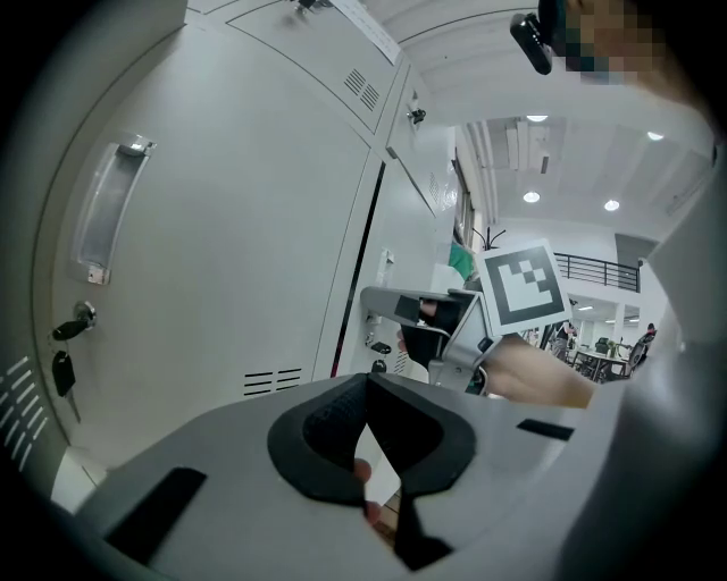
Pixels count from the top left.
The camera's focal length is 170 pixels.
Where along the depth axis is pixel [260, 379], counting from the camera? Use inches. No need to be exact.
6
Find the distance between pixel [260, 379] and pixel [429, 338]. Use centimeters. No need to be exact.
19
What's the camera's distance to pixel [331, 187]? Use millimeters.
179
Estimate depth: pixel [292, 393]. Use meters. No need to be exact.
0.07
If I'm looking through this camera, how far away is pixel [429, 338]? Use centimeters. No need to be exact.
18
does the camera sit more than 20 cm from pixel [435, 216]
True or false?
True
